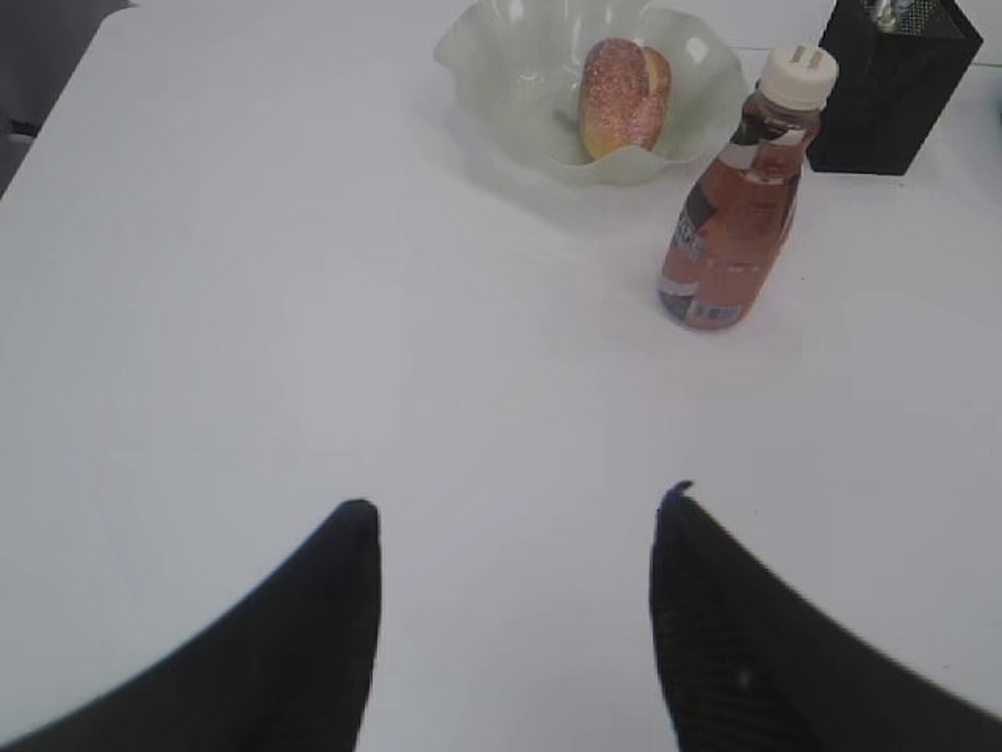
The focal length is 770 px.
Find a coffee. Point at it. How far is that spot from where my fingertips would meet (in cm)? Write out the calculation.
Where the fingertips would meet: at (515, 553), depth ~ 12.0 cm
Coffee: at (738, 210), depth ~ 39.2 cm
Ahead = object depth - fingertip depth = 39.2 - 12.0 = 27.2 cm
Right of the fingertips ~ 11.8 cm
Down from the fingertips ~ -10.3 cm
Straight-line distance = sqrt(ahead**2 + right**2 + down**2) = sqrt(27.2**2 + 11.8**2 + (-10.3)**2) = 31.4 cm
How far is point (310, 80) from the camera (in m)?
0.579
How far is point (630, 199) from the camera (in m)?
0.528
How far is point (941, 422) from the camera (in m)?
0.434
